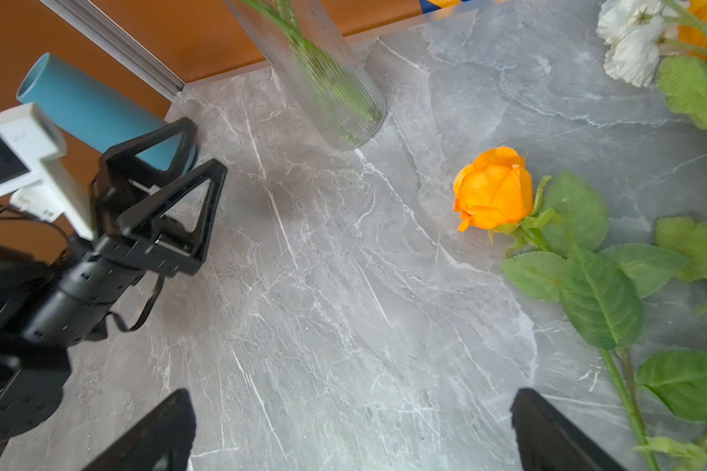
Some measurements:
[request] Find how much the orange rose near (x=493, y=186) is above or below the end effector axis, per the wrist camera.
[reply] Up 0.1 centimeters.
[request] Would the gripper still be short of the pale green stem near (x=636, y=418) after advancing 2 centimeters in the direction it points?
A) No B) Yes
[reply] B
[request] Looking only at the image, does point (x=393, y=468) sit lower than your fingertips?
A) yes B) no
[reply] A
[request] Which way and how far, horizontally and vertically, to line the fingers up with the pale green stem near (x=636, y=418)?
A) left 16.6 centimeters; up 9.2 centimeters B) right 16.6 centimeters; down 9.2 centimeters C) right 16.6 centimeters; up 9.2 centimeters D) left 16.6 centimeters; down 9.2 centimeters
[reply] B
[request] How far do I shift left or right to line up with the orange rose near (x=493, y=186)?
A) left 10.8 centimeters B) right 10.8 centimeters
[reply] B
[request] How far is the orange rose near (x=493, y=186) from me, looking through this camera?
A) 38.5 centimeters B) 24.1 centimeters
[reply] B
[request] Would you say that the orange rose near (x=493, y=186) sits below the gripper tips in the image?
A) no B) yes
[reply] A
